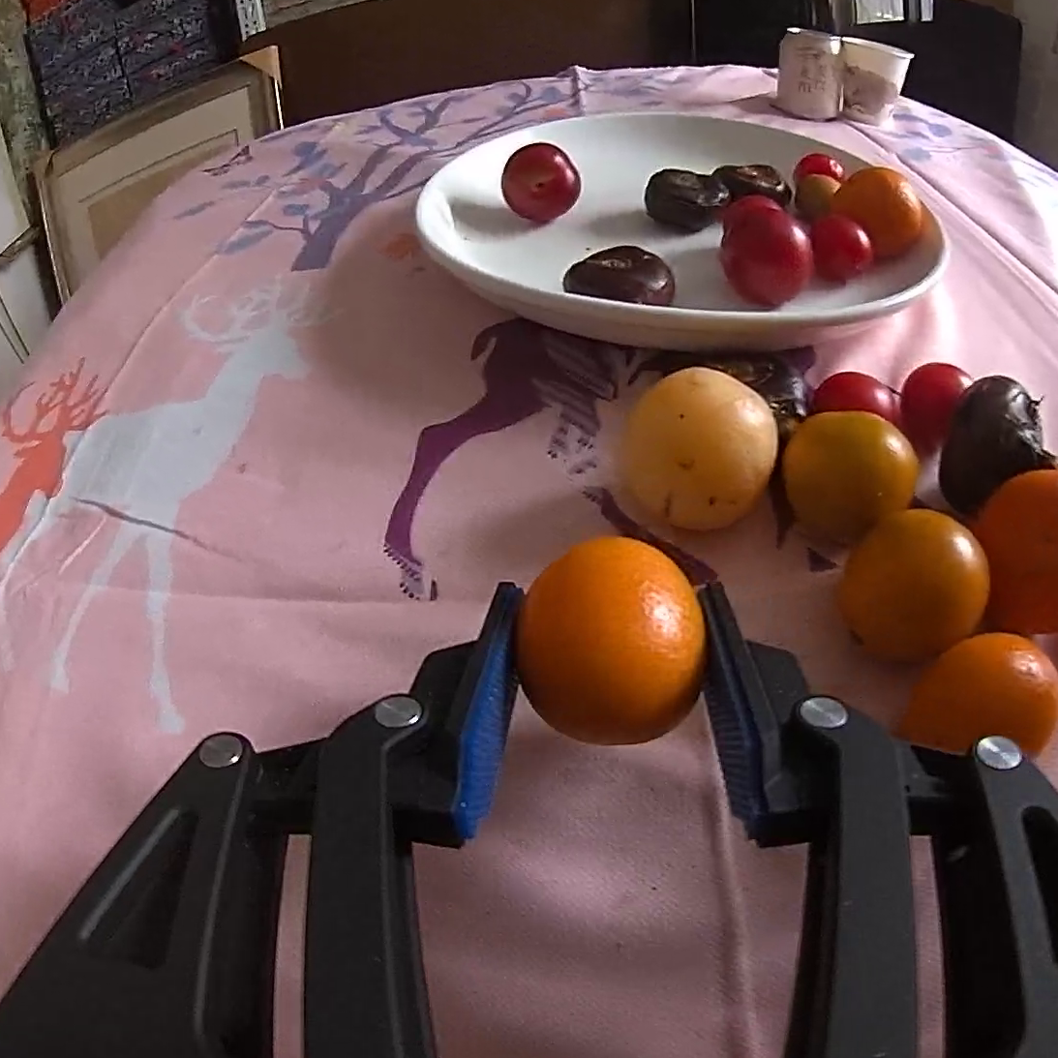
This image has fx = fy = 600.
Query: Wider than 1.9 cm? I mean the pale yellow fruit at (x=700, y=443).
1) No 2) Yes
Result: 2) Yes
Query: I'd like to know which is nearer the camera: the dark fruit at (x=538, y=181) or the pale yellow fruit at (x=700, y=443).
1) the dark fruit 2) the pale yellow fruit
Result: 2) the pale yellow fruit
